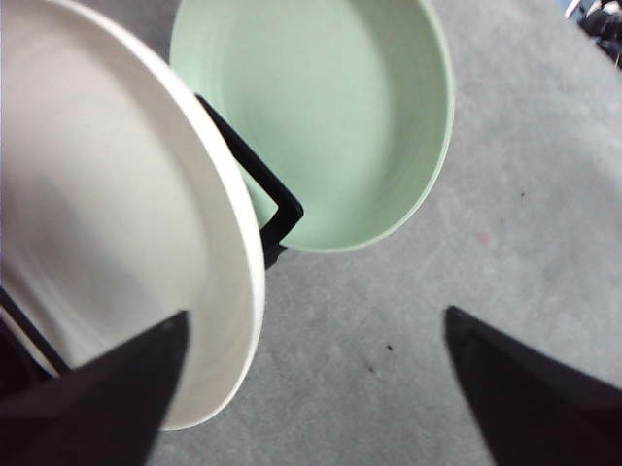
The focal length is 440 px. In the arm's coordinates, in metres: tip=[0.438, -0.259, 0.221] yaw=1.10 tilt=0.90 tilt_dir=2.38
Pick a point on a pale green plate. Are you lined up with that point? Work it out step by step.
Pale green plate: pixel (322, 117)
Spot straight below the gripper: (220, 415)
Gap right in the picture ≈ 0.034 m
Gap up in the picture ≈ 0.170 m
Picture right, in the arm's axes = (cos(yaw), sin(yaw)) = (cos(1.10), sin(1.10)) = (0.454, 0.891)
Picture up, in the arm's axes = (-sin(yaw), cos(yaw)) = (-0.891, 0.454)
Move = gap right × picture right + gap up × picture up = 0.034 × (0.454, 0.891) + 0.170 × (-0.891, 0.454) = (-0.136, 0.107) m
Goal = tip + move = (0.438, -0.259) + (-0.136, 0.107) = (0.302, -0.152) m
Length of the move = √((-0.136)² + 0.107²) = 0.173 m
Lined up (within 0.02 m)? 0.173 ≥ 0.02, so no
